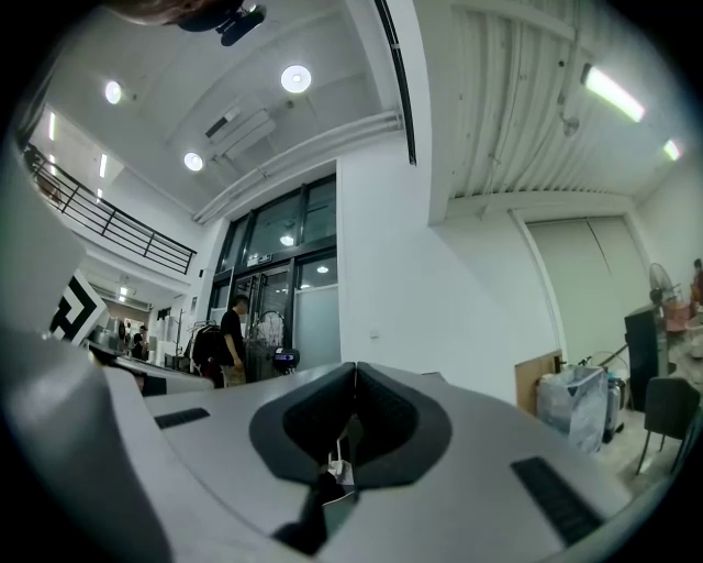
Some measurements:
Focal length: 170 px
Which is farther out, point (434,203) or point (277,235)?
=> point (277,235)
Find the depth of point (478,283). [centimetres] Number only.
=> 147
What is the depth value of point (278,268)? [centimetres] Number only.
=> 270
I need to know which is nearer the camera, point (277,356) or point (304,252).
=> point (277,356)
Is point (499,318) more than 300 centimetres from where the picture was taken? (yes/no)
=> no
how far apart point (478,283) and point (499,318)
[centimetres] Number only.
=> 41
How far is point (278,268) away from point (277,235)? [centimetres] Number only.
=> 88
